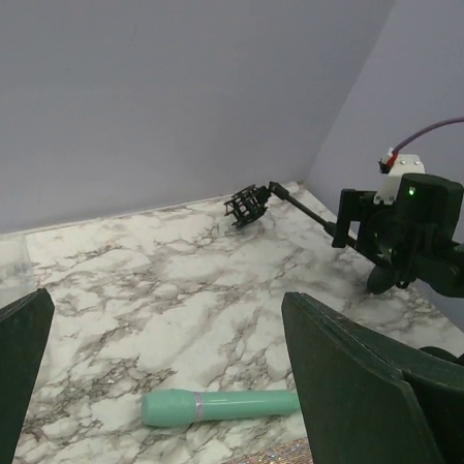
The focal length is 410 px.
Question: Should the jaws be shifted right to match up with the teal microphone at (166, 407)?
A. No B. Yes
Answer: A.

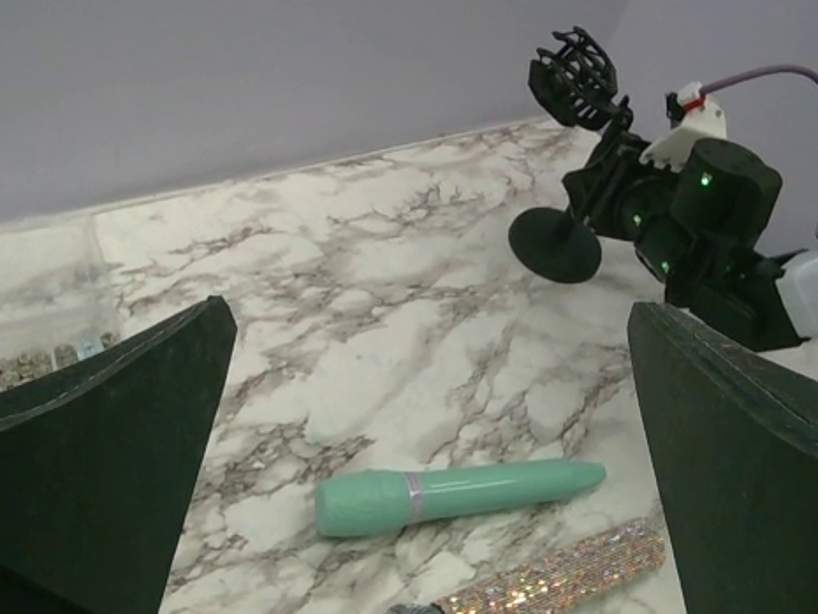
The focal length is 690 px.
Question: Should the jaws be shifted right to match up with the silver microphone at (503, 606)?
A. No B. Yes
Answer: B.

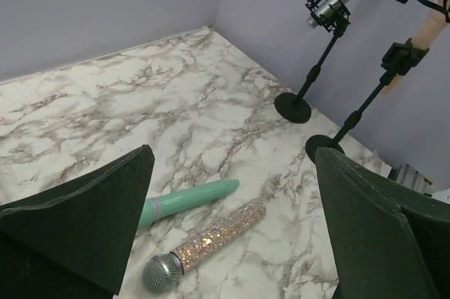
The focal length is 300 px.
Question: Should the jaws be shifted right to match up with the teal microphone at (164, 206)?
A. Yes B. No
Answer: B.

